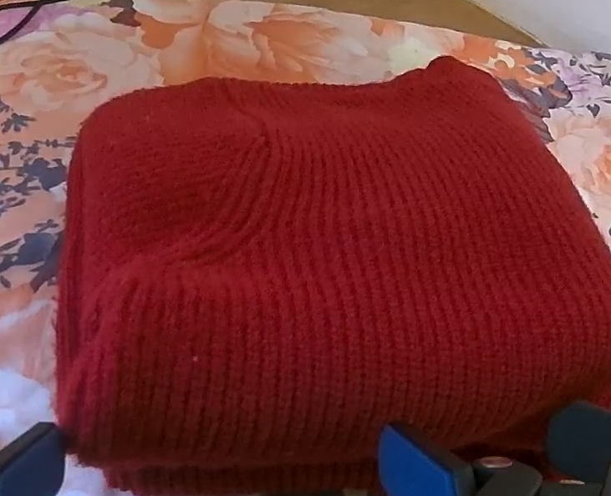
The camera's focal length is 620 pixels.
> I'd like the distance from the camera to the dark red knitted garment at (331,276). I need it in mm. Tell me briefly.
About 184 mm from the camera.
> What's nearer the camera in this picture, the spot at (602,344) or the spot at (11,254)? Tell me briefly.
I'd say the spot at (602,344).
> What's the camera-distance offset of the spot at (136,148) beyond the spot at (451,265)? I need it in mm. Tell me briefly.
Something like 34 mm.
